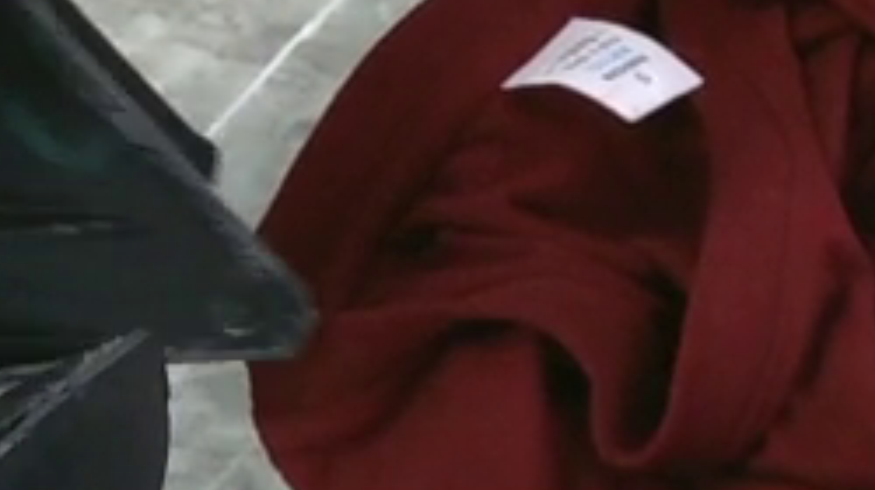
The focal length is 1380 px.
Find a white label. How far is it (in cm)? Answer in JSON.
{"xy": [610, 64], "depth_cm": 27.8}
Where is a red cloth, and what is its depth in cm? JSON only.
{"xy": [603, 400], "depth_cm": 24.9}
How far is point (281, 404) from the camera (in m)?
0.249
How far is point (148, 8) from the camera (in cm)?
40.7
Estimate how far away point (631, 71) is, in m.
0.277
